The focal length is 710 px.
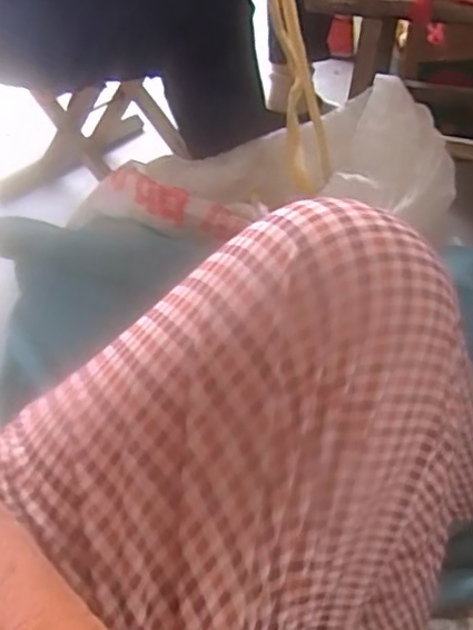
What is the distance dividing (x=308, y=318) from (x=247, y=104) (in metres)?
0.675

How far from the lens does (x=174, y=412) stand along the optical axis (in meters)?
0.298

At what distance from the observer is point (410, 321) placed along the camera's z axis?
29.0 cm

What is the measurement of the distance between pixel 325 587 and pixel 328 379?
0.104 metres

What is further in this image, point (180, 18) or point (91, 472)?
point (180, 18)

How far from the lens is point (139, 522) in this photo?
0.958ft

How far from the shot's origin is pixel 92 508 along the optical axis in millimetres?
299

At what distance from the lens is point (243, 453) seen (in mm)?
287

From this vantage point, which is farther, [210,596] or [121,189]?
[121,189]

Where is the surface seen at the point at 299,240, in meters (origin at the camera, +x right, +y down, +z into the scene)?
(0.027, -0.032, 0.300)

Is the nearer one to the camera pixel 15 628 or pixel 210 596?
pixel 15 628

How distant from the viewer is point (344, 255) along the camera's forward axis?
291 mm

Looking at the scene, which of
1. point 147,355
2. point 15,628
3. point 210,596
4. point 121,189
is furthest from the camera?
point 121,189

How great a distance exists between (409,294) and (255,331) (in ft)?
0.216

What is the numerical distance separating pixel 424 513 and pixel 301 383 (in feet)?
0.349

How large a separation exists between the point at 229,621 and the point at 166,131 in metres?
0.999

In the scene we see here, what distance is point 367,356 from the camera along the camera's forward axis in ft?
0.938

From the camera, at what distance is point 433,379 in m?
0.306

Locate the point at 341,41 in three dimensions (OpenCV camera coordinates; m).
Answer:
(0.227, -0.596, 1.481)

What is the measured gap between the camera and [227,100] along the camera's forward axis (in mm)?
906

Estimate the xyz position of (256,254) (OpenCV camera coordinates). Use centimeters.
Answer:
(0.9, -2.7, 30.9)

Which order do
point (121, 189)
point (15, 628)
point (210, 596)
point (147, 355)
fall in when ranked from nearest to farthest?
1. point (15, 628)
2. point (210, 596)
3. point (147, 355)
4. point (121, 189)

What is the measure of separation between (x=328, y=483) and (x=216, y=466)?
46 mm
